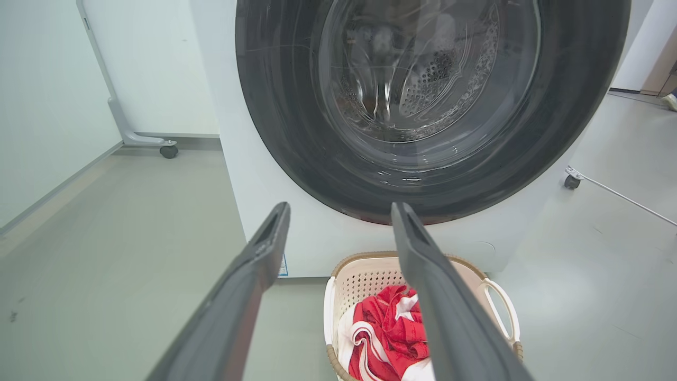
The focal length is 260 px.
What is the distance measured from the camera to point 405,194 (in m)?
0.43

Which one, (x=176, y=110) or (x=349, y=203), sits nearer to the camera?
(x=349, y=203)

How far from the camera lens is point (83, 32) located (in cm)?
78.1

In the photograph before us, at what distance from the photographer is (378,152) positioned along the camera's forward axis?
421mm

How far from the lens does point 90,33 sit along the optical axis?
0.81m

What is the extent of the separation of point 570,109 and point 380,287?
0.43 meters

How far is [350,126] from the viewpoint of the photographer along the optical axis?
0.40 metres

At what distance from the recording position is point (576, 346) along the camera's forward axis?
534 mm

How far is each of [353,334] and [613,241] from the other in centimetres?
99.2

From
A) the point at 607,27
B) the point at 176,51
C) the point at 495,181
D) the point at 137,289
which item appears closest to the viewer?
the point at 607,27

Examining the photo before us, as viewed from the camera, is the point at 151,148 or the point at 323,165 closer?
the point at 323,165

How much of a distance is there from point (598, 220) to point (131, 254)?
1.51 metres

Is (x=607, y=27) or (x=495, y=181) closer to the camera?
(x=607, y=27)

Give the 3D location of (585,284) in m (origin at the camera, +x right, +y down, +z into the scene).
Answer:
(0.676, 0.225, 0.678)

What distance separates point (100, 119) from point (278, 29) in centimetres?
101.1

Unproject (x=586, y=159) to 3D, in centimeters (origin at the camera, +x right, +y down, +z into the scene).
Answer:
(128.8, -22.4, 129.1)

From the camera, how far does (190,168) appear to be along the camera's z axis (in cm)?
98.0

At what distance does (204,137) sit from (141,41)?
1.244 feet

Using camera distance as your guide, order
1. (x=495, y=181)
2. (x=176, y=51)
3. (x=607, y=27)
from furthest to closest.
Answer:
1. (x=176, y=51)
2. (x=495, y=181)
3. (x=607, y=27)

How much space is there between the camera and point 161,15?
80.4cm

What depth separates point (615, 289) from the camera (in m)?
0.67

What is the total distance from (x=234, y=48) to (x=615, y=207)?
1.45 meters

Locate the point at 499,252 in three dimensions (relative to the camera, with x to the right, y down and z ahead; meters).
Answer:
(0.363, 0.113, 0.576)
